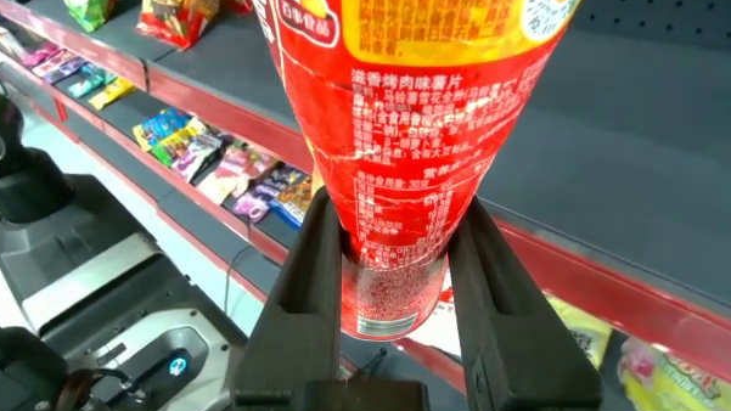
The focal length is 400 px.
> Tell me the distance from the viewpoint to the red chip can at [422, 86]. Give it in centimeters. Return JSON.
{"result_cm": 5.7}
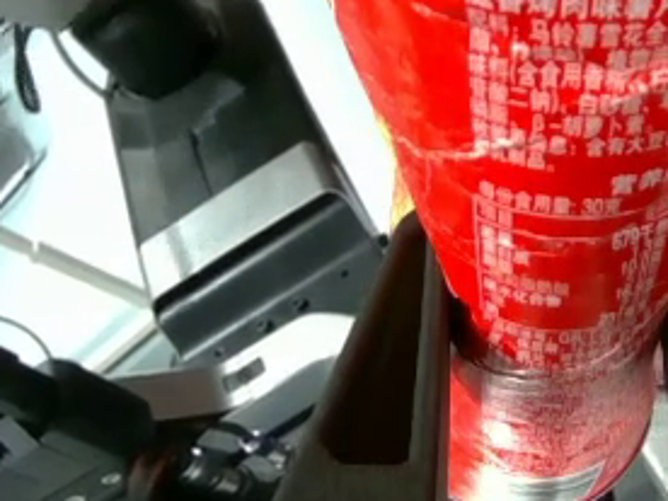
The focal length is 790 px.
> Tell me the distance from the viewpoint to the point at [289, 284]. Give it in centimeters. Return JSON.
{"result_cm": 51.4}
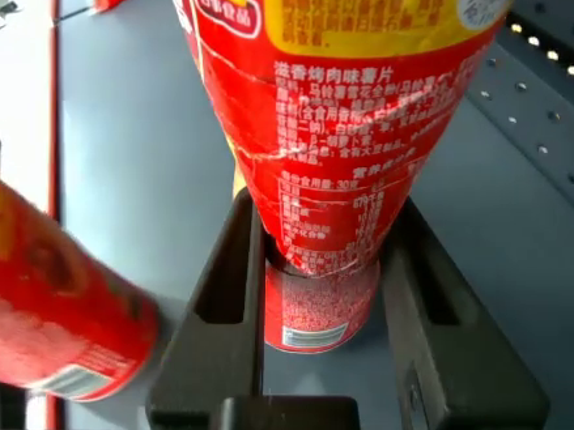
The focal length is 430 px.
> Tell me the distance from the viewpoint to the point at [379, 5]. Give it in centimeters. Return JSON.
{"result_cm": 4.8}
